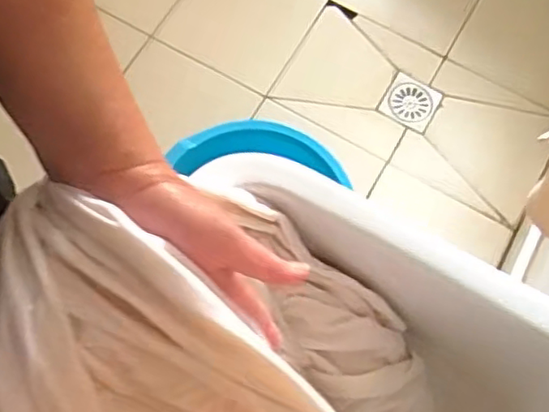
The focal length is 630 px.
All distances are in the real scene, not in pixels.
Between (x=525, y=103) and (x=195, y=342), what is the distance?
3.953ft

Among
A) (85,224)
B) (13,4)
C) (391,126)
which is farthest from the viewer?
(391,126)

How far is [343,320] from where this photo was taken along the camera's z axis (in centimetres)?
52.6

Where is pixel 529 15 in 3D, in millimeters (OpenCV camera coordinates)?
(589, -442, 1453)

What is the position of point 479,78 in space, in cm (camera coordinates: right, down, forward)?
(45.6, -28.4, 139.6)

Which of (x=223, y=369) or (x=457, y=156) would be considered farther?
(x=457, y=156)

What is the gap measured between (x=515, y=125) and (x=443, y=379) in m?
0.92

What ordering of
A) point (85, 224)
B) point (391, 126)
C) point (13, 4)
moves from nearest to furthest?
1. point (13, 4)
2. point (85, 224)
3. point (391, 126)

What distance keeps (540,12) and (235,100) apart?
0.74 metres

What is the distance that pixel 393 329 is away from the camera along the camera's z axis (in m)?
0.56

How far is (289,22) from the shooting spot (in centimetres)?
146.4

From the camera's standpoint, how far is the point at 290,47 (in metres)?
1.47

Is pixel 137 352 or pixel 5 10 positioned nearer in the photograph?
pixel 5 10

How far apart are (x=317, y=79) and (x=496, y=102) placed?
1.311ft

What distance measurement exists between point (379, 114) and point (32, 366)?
112.8 centimetres

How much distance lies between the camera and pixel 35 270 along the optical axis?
341mm

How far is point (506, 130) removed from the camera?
1.38 metres

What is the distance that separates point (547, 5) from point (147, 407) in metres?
1.42

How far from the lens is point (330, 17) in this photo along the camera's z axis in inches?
57.04

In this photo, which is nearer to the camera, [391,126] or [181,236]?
[181,236]

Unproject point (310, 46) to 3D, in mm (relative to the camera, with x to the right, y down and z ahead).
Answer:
(82, -368, 1448)

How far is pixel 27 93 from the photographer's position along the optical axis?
1.087 ft

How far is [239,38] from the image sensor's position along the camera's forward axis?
4.926 ft
